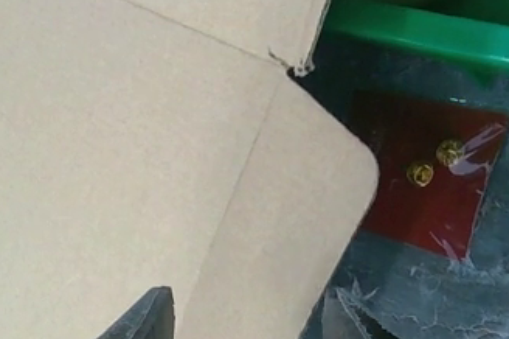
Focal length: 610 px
Looking at the image, is the small red card @ (435,215) situated on the gripper's left or right?

right

Question for the scene: gripper goes 20cm ahead in its facing direction — is the small red card @ (435,215) still beyond it? Return a boolean.

false

If we only count the gripper's forward direction, how far is the paper box @ (87,132) from the fingertips? [centimeters]

10.3cm

